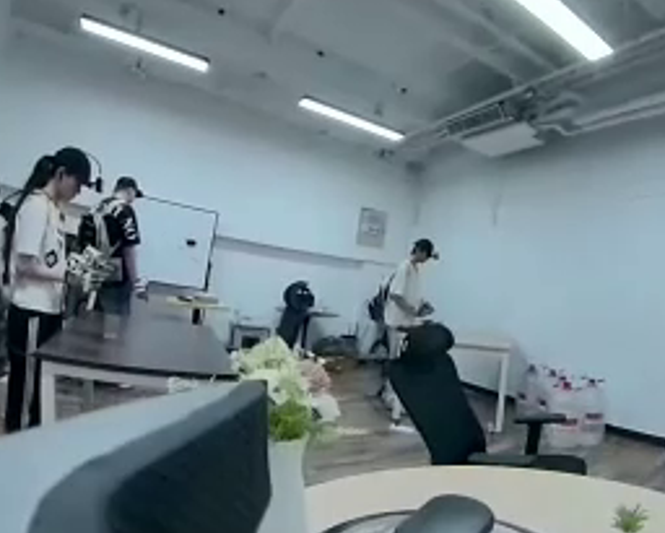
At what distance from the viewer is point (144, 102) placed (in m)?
4.633

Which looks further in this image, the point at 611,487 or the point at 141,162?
the point at 141,162

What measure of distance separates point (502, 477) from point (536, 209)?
3.687 m

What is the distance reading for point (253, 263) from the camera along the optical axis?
528.6cm

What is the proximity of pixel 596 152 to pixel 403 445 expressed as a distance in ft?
10.823

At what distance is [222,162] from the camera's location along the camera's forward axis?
504.3 centimetres

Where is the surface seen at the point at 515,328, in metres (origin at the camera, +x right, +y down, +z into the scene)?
(1.924, 0.743, 3.977)

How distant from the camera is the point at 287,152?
17.606 ft

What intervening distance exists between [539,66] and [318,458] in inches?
155.59

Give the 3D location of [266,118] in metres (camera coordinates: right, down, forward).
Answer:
(-0.960, -1.933, 5.232)

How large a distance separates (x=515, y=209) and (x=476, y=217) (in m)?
0.659

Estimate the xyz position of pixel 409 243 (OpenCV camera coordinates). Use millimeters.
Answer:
(1173, -352, 6130)

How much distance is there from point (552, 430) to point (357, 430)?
5.200 feet

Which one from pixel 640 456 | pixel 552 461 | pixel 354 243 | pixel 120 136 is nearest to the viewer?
pixel 552 461

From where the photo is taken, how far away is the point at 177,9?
12.011ft

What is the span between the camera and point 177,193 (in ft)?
15.953

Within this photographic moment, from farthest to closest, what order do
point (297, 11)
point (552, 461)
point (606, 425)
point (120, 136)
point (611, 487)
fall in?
point (120, 136) > point (297, 11) > point (606, 425) > point (552, 461) > point (611, 487)

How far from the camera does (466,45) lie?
2956 millimetres

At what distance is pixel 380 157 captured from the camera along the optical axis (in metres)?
5.897

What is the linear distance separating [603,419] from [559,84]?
3.257m

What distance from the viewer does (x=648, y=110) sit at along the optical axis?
89.85 inches

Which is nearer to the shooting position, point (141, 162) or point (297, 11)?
point (297, 11)

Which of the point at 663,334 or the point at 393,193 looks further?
the point at 393,193
